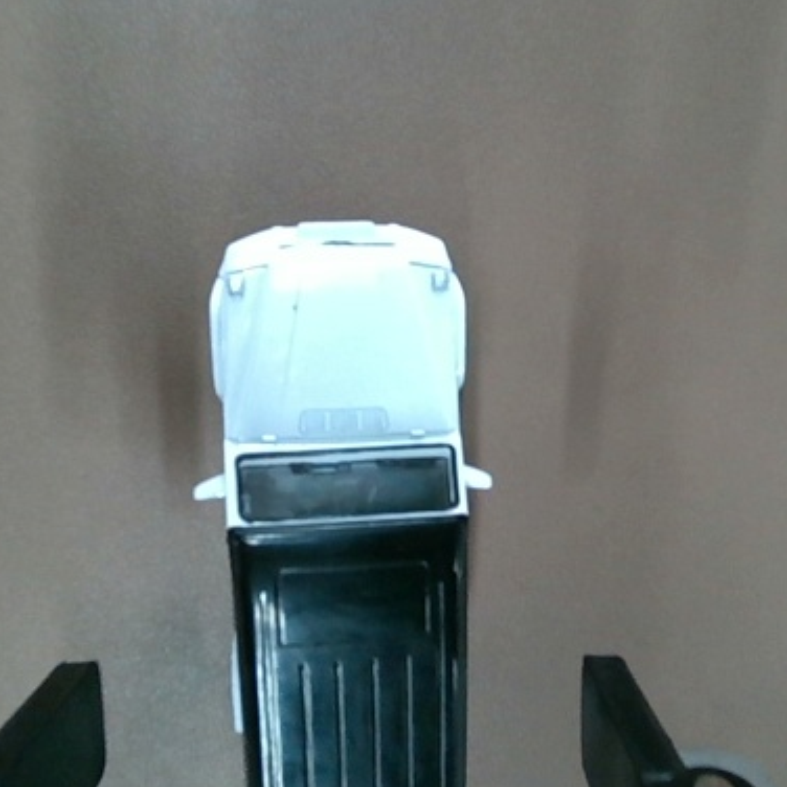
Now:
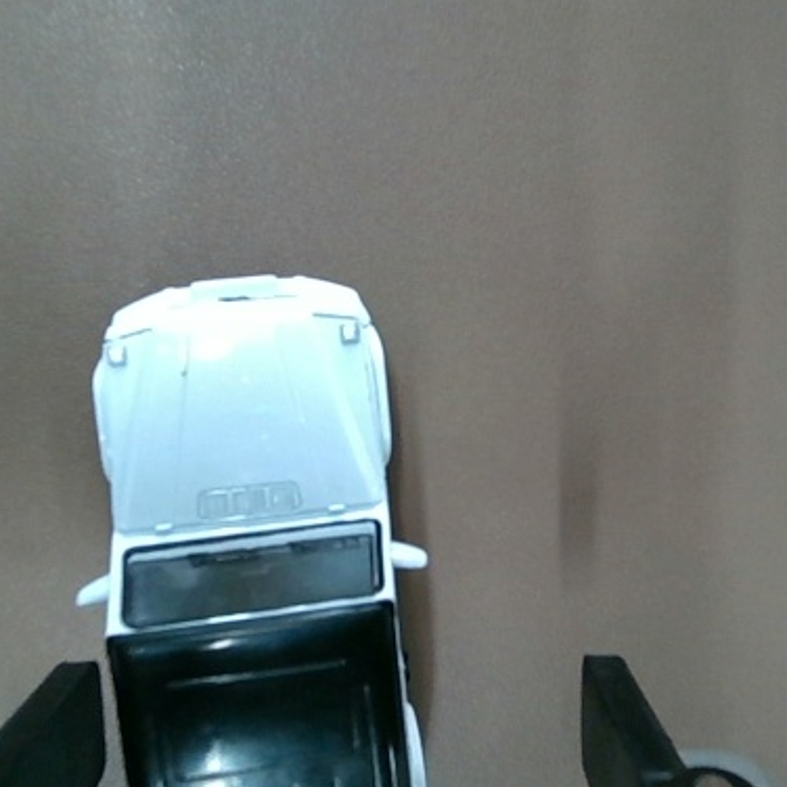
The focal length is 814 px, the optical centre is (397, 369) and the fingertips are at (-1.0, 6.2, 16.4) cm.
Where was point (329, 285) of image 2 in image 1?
[421, 235]
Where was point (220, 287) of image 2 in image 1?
[324, 230]
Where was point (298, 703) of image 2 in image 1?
[383, 593]
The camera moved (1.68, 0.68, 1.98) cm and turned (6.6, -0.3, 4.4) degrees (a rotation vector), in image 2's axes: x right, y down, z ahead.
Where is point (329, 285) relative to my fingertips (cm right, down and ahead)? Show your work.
In image 1: (421, 235)
Lens distortion: small
Without the rotation = (421, 235) rotated by (-6.6, 0.3, -4.4) degrees = (418, 328)
Shift in x = 418 - 329 = 89 px
Pixels from centre = 418 - 397 = 21 px
Depth = (focal length * move right - pixels from centre * move ahead) / shift = (814 * 1.68 - 21 * 1.98) / 89 = (1367.52 - 41.58) / 89 = 1325.94 / 89 = 14.9 cm
Right of the camera = (x - centre x) * depth / focal length = (329 - 397) * 14.9 / 814 = -1.2 cm
Down from the camera = (y - centre y) * depth / focal length = (285 - 369) * 14.9 / 814 = -1.5 cm
From the fingertips = (right, down, depth) - fingertips = (-1.2, -1.5, 14.9) - (-1.0, 6.2, 16.4) = (-0.2, -7.7, -1.5) cm
Between the fingers? no
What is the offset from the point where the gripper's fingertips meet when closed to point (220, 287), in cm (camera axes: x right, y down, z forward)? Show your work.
In image 1: (324, 230)
Lens distortion: small
Without the rotation = (324, 230) rotated by (-6.6, 0.3, -4.4) degrees = (322, 331)
Shift in x = 322 - 220 = 102 px
Pixels from centre = 322 - 397 = -75 px
Depth = (focal length * move right - pixels from centre * move ahead) / shift = (814 * 1.68 - (-75) * 1.98) / 102 = (1367.52 - (-148.5)) / 102 = 1516.02 / 102 = 14.9 cm
Right of the camera = (x - centre x) * depth / focal length = (220 - 397) * 14.9 / 814 = -3.2 cm
Down from the camera = (y - centre y) * depth / focal length = (287 - 369) * 14.9 / 814 = -1.5 cm
From the fingertips = (right, down, depth) - fingertips = (-3.2, -1.5, 14.9) - (-1.0, 6.2, 16.4) = (-2.2, -7.7, -1.5) cm
Between the fingers? no
